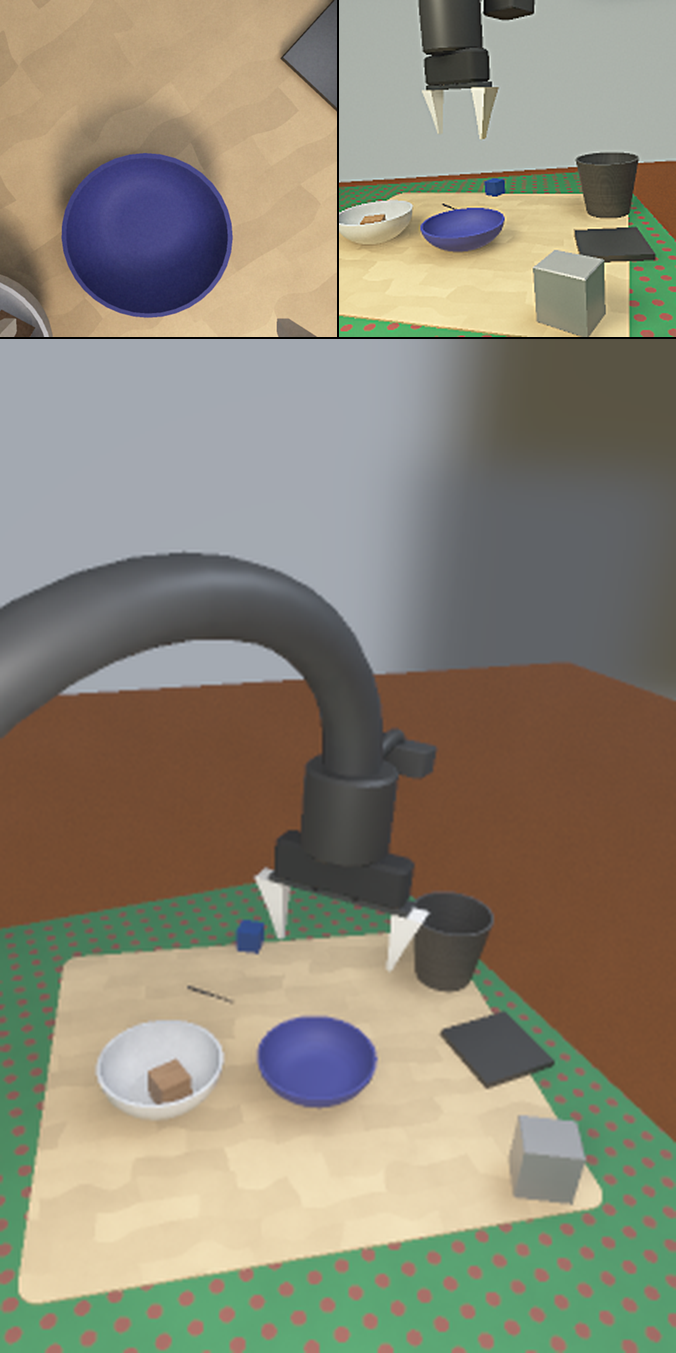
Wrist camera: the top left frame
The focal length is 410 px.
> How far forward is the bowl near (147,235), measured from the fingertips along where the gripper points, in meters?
0.138 m
